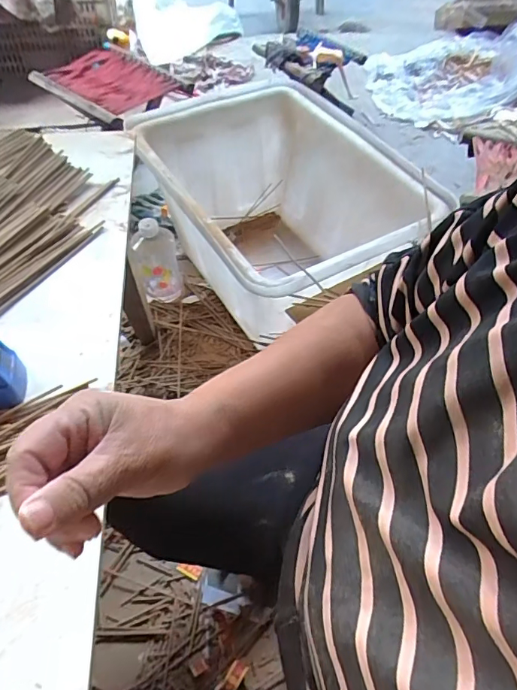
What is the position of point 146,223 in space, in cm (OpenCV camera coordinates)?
(-22.6, -24.5, 96.9)

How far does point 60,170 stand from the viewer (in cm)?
66.1

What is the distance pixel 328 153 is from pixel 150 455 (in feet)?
3.128

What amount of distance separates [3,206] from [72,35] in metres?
1.415

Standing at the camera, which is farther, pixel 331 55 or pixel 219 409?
pixel 331 55

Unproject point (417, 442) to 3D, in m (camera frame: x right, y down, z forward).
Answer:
(0.071, 0.043, 0.215)

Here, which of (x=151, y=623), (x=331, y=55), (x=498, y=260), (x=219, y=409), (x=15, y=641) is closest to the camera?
(x=498, y=260)

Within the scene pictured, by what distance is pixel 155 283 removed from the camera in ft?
3.451

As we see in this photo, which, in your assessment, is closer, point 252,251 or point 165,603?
point 165,603

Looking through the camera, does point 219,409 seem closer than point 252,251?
Yes

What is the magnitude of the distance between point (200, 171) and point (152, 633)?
0.959 meters

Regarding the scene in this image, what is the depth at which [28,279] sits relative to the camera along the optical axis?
56.4 cm

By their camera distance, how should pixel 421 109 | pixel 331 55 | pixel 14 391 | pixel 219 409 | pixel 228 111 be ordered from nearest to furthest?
pixel 219 409
pixel 14 391
pixel 228 111
pixel 331 55
pixel 421 109

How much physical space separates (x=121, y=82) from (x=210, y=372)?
29.09 inches

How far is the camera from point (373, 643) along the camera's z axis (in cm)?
19.3

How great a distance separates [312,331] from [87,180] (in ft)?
1.579

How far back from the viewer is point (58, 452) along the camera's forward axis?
23.3 cm

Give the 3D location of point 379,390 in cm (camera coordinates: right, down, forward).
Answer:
(6.7, 2.5, 26.5)

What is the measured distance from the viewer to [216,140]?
3.636ft

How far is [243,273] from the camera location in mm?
727

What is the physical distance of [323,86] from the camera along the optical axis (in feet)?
4.787

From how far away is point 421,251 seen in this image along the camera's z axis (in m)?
0.309

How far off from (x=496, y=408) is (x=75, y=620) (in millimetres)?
331
